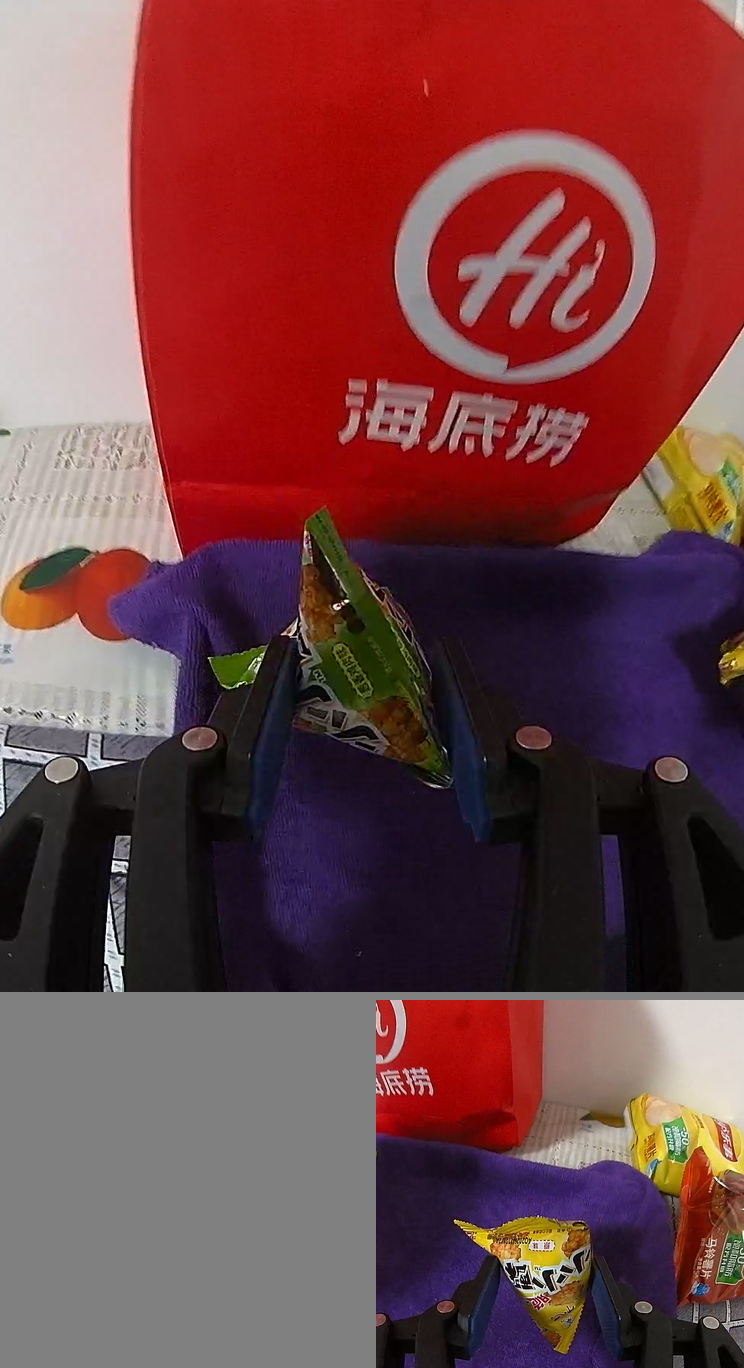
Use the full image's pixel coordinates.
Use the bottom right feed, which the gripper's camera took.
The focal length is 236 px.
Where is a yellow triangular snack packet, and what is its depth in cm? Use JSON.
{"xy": [541, 1271], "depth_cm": 9.1}
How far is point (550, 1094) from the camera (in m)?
0.272
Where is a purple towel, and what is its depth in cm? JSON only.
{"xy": [407, 1217], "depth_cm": 18.0}
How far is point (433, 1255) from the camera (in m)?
0.165
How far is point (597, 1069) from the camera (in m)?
0.236
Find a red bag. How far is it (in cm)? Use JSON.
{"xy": [434, 1038], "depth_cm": 11.5}
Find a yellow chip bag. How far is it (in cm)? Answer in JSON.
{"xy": [682, 1141], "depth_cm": 17.6}
